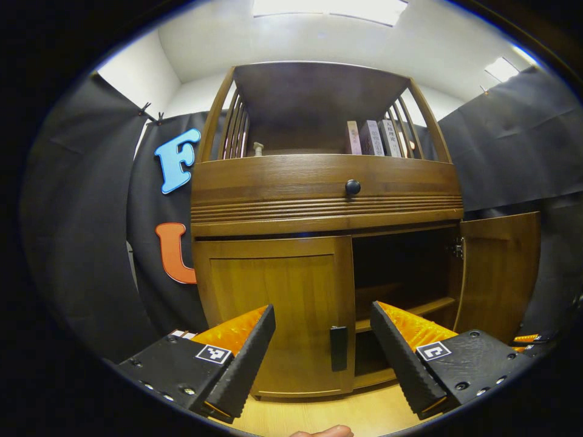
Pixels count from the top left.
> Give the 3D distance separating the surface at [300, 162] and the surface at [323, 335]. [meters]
Roughly 0.341 m
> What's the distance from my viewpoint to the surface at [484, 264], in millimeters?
Roughly 214 mm
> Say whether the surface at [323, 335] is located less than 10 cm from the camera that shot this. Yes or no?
No
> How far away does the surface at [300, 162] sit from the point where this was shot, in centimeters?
Roughly 30.8 cm
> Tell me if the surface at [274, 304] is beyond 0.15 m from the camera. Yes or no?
Yes
